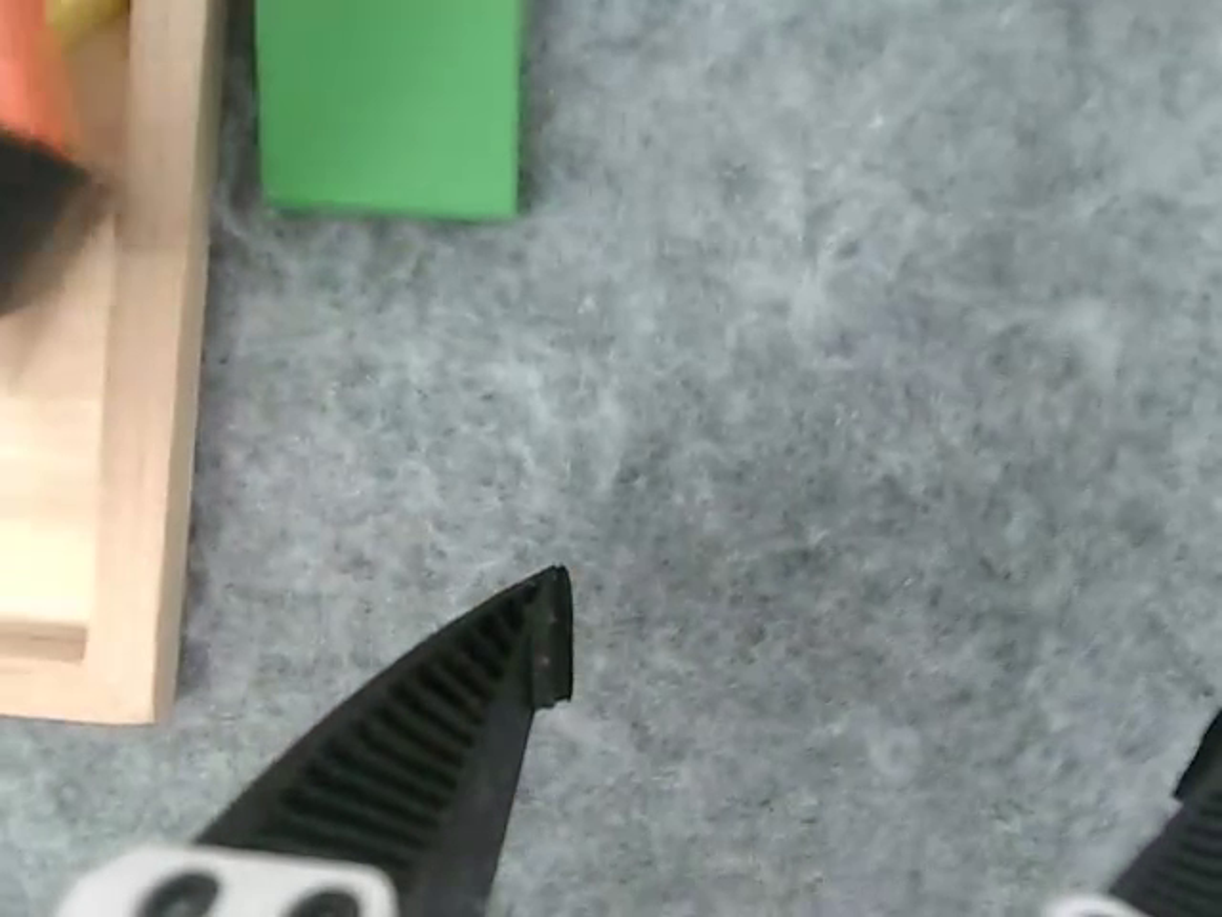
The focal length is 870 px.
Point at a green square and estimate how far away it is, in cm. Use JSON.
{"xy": [386, 106], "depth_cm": 13.2}
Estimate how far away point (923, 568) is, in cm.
15.1
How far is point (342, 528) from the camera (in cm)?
14.3
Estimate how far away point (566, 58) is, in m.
0.138
